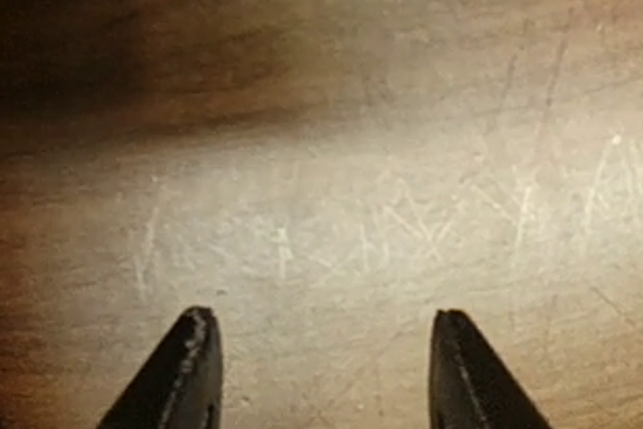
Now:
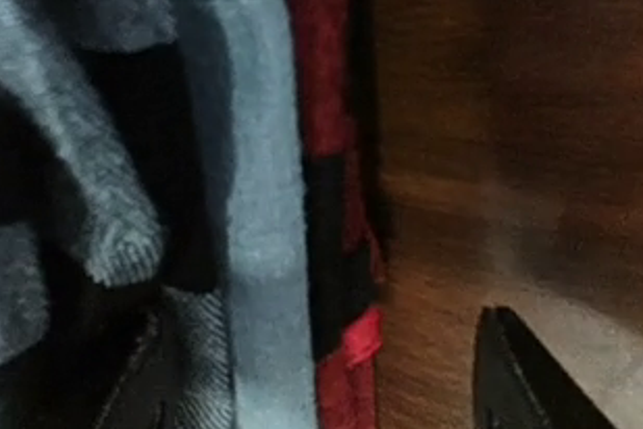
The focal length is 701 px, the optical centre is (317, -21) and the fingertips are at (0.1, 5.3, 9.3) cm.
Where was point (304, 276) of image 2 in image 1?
out of view
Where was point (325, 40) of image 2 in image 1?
out of view
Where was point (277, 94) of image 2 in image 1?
out of view
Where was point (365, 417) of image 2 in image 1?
out of view
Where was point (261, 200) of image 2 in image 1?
out of view
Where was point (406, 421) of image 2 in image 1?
[0, 362]
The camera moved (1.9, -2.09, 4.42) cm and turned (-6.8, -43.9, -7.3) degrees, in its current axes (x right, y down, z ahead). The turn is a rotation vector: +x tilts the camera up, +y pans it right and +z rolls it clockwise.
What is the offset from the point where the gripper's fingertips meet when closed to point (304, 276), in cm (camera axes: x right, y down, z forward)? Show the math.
Match in image 1: out of view, so can't triangulate
Estimated depth ≈ 9.4 cm
Right of the camera ≈ -0.2 cm
Down from the camera ≈ 4.2 cm
From the fingertips = (right, down, depth) - fingertips = (-0.2, 4.2, 9.4) - (0.1, 5.3, 9.3) = (-0.3, -1.1, 0.1) cm
Between the fingers? maybe
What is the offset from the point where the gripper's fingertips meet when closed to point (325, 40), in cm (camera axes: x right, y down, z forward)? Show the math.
Match in image 1: out of view, so can't triangulate
Estimated depth ≈ 10.2 cm
Right of the camera = (x - centre x) · depth / focal length = (325 - 317) · 10.2 / 701 = 0.1 cm
Down from the camera = (y - centre y) · depth / focal length = (40 - (-21)) · 10.2 / 701 = 0.9 cm
From the fingertips = (right, down, depth) - fingertips = (0.1, 0.9, 10.2) - (0.1, 5.3, 9.3) = (0.0, -4.4, 0.9) cm
Between the fingers? no
